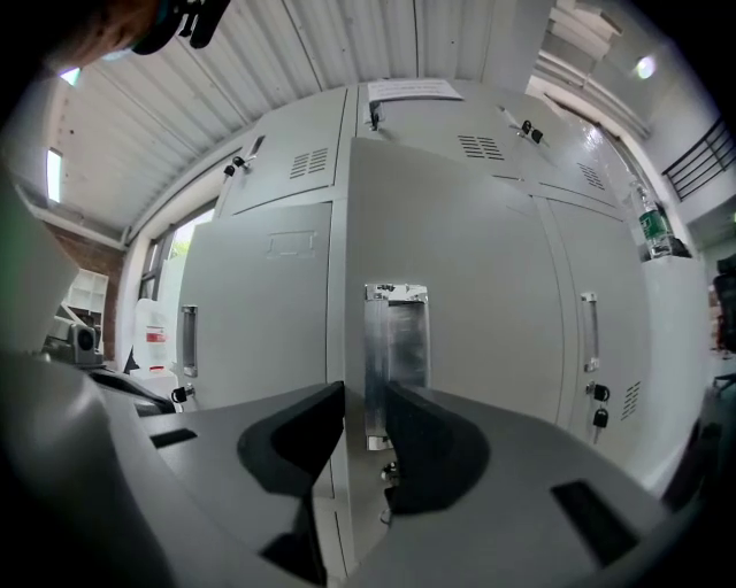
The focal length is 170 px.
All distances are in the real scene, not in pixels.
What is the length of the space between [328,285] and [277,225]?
0.120 meters

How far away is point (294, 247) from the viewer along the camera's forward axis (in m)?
0.213

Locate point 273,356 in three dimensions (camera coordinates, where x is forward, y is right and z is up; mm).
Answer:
(190, -114, -73)

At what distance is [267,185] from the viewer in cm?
25.9

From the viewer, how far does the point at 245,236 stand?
0.218 metres

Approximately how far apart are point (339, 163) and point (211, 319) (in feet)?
1.004

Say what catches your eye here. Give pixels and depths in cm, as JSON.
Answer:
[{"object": "metal handle", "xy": [397, 346], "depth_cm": 11.0}]

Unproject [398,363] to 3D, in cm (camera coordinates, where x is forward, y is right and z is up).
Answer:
(10.8, 2.0, -4.4)

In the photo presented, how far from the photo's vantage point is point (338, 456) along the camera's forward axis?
6.37 inches

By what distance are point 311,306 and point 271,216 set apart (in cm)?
15.0

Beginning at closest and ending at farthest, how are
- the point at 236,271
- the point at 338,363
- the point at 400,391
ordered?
the point at 400,391 < the point at 338,363 < the point at 236,271

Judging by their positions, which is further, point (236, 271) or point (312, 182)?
point (312, 182)

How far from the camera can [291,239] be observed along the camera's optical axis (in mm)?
215

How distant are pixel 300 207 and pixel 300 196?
27 millimetres

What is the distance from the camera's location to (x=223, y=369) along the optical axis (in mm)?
186

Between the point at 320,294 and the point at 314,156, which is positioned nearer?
the point at 320,294

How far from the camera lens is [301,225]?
0.218 m

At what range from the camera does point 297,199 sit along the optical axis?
23.6cm
